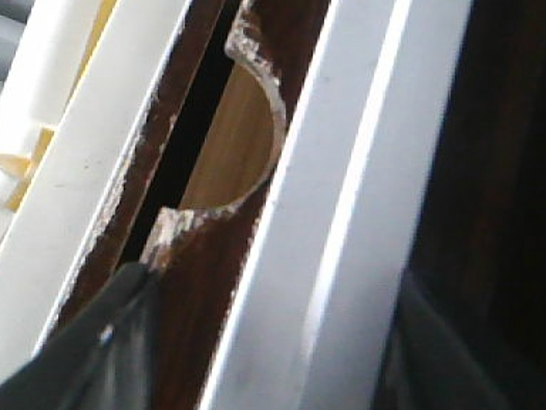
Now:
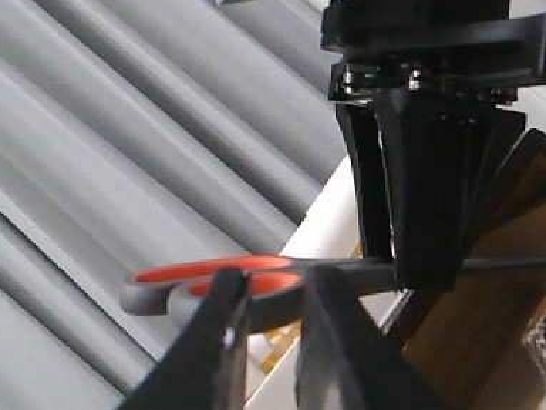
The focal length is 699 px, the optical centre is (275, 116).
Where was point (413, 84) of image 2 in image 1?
out of view
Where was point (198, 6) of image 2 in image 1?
out of view
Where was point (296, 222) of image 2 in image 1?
hidden
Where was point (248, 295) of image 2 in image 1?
on the gripper
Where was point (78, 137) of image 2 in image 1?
out of view
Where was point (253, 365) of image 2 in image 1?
out of view
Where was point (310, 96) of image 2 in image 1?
out of view
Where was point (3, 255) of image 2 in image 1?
out of view
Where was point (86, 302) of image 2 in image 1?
out of view
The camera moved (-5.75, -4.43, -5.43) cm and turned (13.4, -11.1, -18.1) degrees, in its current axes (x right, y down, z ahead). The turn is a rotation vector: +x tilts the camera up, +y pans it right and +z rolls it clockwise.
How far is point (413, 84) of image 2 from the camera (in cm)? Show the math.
Same point in image 1: out of view, so can't triangulate
Depth by eye ≈ 24.5 cm
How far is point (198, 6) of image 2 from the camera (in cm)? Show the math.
Same point in image 1: out of view, so can't triangulate
Depth by eye ≈ 104.1 cm
